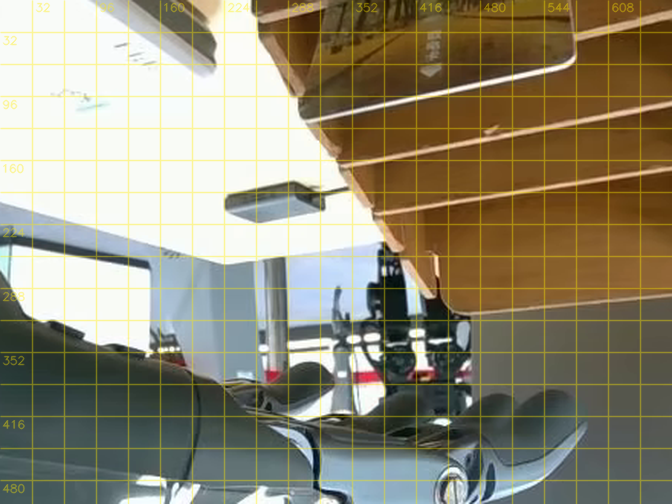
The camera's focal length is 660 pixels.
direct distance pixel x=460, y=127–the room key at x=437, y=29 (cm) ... 5.5
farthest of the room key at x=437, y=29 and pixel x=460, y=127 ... pixel x=460, y=127
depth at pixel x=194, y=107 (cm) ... 39.2
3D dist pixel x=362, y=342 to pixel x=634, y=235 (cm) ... 232.0
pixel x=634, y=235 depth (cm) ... 22.6
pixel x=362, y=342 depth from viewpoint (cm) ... 252.0
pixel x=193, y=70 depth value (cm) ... 29.0
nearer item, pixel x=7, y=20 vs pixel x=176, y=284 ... pixel x=7, y=20
